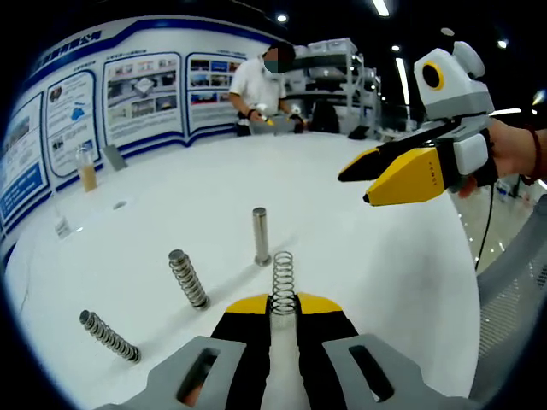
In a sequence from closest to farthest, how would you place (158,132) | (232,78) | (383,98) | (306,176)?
(306,176) < (158,132) < (232,78) < (383,98)

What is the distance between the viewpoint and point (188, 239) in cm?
20.8

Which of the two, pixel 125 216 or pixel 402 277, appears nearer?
pixel 402 277

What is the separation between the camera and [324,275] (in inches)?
6.32

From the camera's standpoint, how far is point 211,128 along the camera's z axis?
209.1cm

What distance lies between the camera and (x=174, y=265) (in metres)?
0.10

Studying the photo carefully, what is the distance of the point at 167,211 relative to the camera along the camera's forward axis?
0.27 metres

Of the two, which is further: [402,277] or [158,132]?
[158,132]

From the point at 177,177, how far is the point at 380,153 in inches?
18.59

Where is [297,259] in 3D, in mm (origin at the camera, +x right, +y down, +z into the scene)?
(21, 51, 181)

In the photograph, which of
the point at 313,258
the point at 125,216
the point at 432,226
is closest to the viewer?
the point at 313,258

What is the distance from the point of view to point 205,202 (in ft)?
0.98

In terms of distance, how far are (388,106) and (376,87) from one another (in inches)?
55.80

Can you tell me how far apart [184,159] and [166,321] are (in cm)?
67.8

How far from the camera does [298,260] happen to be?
0.18 metres

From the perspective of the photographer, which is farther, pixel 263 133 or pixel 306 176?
pixel 263 133

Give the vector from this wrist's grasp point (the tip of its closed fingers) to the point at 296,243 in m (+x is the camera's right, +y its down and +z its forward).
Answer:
(0.017, -0.020, 0.089)

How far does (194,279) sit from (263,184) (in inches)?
10.63

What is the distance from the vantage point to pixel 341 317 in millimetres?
75

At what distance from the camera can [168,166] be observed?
1.861 feet

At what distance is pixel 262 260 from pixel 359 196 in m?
0.23

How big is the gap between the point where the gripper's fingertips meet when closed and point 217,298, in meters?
0.06

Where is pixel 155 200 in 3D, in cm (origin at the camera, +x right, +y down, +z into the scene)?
(-25.0, -1.9, 31.1)

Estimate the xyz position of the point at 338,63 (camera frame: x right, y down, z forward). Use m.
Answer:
(0.839, -2.010, 1.792)

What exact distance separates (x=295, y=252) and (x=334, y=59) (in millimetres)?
2579

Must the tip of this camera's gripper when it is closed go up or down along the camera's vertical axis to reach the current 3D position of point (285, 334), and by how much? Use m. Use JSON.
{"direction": "down", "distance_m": 0.033}

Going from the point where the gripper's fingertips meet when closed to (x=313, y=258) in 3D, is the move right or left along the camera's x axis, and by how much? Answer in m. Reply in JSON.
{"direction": "right", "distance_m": 0.033}
